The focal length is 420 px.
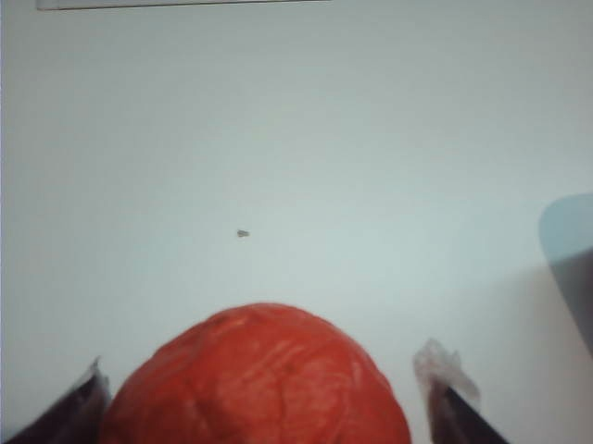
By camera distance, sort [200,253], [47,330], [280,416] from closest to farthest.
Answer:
[280,416]
[47,330]
[200,253]

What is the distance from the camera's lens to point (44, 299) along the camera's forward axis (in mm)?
161

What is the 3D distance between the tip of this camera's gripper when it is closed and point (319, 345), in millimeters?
17

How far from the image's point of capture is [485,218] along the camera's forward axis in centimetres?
21.0

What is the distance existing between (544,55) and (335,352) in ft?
1.062

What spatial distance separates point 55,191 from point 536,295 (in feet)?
0.722

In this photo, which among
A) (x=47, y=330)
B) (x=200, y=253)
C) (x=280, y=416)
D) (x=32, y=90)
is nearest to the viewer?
(x=280, y=416)

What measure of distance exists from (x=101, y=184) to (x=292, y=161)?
0.304 feet

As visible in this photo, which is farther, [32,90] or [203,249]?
[32,90]

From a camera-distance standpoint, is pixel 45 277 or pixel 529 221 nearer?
pixel 45 277

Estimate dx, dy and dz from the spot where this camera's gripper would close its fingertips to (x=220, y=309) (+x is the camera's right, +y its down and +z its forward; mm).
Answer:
(-24, -4, 71)

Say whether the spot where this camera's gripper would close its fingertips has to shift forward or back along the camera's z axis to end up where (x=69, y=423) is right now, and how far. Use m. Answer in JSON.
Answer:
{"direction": "back", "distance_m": 0.017}

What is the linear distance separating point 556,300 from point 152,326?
6.68 inches

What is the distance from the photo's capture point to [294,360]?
0.286ft

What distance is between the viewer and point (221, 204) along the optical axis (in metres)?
0.198

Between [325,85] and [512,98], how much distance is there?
124 millimetres

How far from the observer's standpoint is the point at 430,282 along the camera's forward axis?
184 millimetres

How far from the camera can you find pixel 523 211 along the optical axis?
21.6 centimetres

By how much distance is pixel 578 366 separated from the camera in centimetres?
16.7

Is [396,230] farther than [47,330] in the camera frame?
Yes

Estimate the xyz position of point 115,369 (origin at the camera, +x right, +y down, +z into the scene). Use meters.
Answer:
(-0.066, 0.051, 0.148)

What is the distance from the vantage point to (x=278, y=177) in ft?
0.697

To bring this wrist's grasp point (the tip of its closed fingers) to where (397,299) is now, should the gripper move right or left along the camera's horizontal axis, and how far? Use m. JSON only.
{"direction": "right", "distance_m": 0.049}

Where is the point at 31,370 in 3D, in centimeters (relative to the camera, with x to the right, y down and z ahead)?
(-9.3, 5.1, 14.5)

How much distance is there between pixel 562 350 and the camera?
171 millimetres

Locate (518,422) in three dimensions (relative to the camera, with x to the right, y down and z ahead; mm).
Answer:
(77, 72, 152)

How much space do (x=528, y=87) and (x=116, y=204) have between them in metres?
0.271
